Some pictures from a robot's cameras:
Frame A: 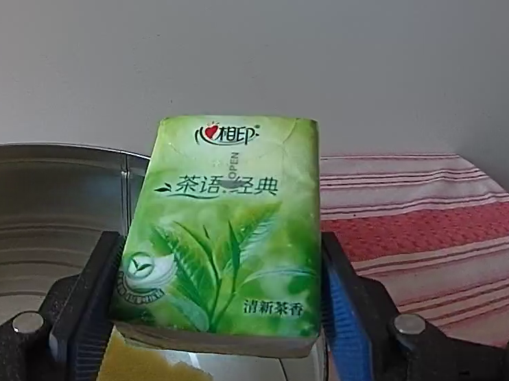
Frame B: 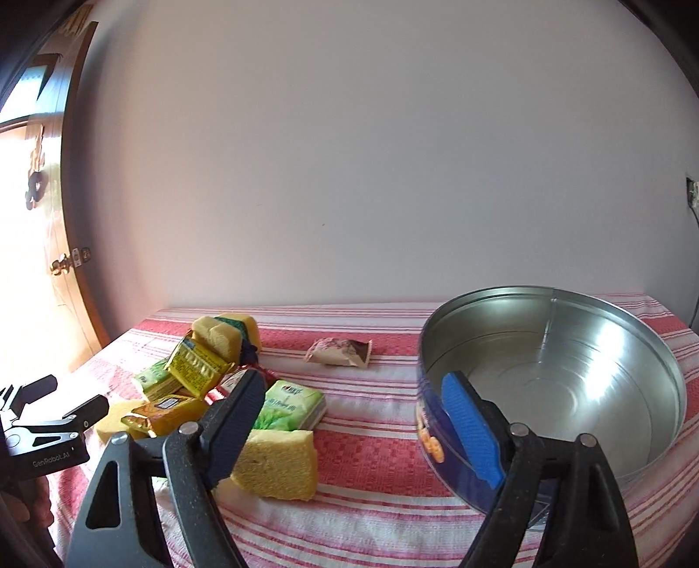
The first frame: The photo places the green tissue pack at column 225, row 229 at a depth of 11 cm.
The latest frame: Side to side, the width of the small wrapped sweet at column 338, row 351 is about 3 cm.
